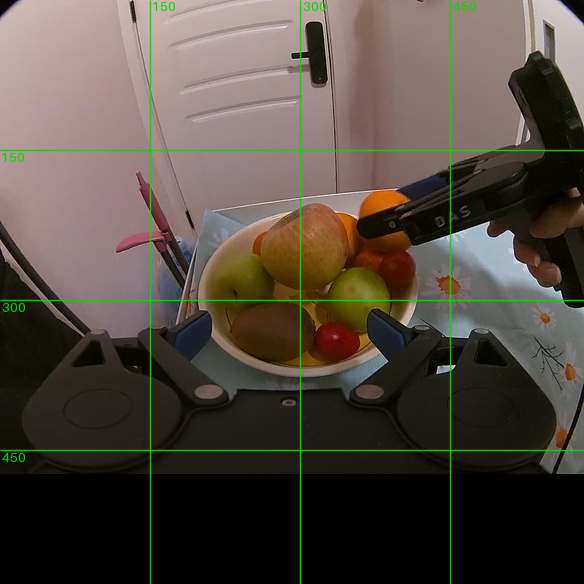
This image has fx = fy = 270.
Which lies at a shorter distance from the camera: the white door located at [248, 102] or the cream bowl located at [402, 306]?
the cream bowl
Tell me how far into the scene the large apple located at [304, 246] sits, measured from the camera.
18.9 centimetres
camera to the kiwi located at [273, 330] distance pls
19.1 centimetres
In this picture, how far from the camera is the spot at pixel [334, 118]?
104.7 centimetres
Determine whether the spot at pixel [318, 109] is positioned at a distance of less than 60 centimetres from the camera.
no
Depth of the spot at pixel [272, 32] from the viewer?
78.7 centimetres
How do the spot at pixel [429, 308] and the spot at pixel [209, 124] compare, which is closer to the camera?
the spot at pixel [429, 308]
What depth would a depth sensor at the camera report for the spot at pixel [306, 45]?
83.1 centimetres
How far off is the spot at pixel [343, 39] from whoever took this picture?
81.3 centimetres
